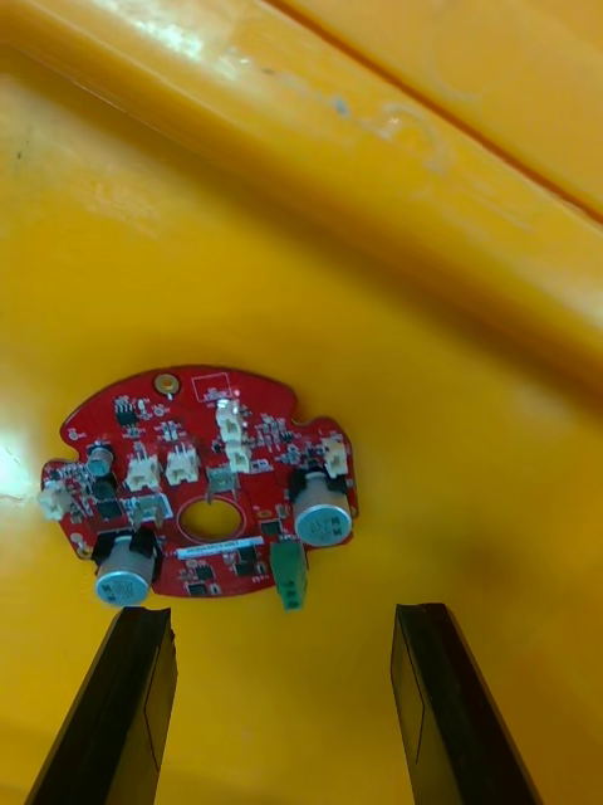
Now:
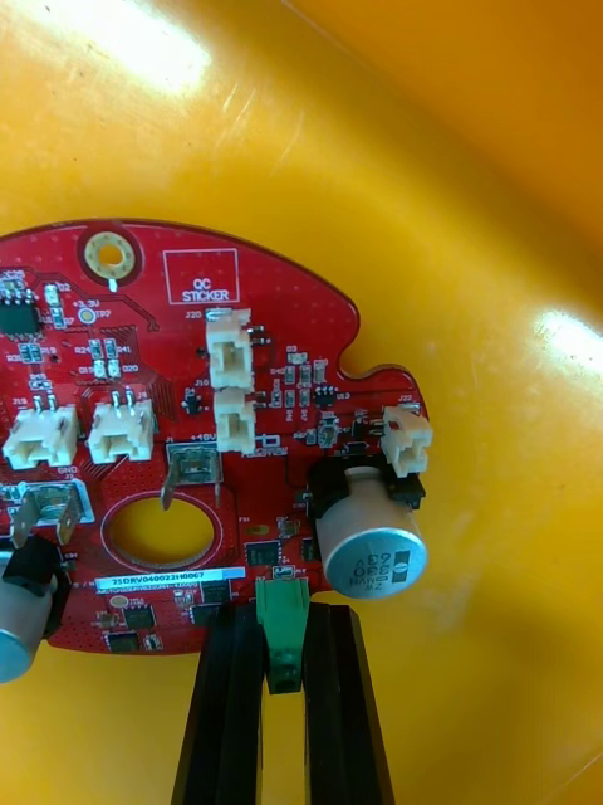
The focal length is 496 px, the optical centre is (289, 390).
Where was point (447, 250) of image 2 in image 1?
[372, 316]
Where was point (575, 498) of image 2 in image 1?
[476, 460]
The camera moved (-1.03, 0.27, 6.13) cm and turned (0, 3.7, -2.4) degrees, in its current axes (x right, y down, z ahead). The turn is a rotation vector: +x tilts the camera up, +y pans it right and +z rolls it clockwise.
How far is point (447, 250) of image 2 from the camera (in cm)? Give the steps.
Same point in image 1: (372, 316)
Lens distortion: small
Corrected for the turn = (372, 316) rotated by (0, -3.7, 2.4) degrees = (342, 319)
Shift in x = 342 - 447 = -105 px
Pixels from centre = 342 - 289 = 53 px
Depth = (focal length * move right - pixels from centre * move ahead) / shift = (496 * (-1.03) - 53 * 6.13) / (-105) = (-510.88 - 324.89) / (-105) = -835.77 / (-105) = 8.0 cm
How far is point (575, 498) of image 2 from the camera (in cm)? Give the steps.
Same point in image 1: (476, 460)
Lens distortion: small
Corrected for the turn = (476, 460) rotated by (0, -3.7, 2.4) degrees = (437, 465)
Shift in x = 437 - 575 = -138 px
Pixels from centre = 437 - 289 = 148 px
Depth = (focal length * move right - pixels from centre * move ahead) / shift = (496 * (-1.03) - 148 * 6.13) / (-138) = (-510.88 - 907.24) / (-138) = -1418.12 / (-138) = 10.3 cm
